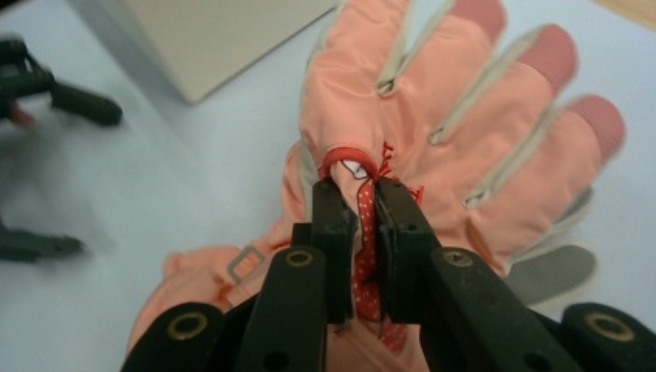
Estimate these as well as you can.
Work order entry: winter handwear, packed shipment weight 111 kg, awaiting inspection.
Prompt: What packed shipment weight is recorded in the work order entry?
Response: The recorded packed shipment weight is 111 kg.

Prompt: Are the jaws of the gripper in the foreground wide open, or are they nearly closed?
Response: The jaws are nearly closed, with fabric between them.

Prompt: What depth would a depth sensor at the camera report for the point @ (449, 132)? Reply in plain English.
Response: The point @ (449, 132) lies at roughly 5.6 inches from the camera.

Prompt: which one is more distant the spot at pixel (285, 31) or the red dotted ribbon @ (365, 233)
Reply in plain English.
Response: Of the spot at pixel (285, 31) and the red dotted ribbon @ (365, 233), the one farther from the camera is the spot at pixel (285, 31).

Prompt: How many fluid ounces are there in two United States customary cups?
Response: There are 16 US fluid ounces in two United States customary cups.

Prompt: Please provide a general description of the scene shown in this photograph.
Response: A black gripper is positioned over padded, salmon-pink handwear resting on a pale surface, with red fabric bearing white dots between its jaws. A light-coloured, flat-sided object stands in the background, and dark mechanical parts are visible at the left.

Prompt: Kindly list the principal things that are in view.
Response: In view are pink padded handwear, a black gripper, dark mechanical parts at the left, a pale box-like object and a light surface.

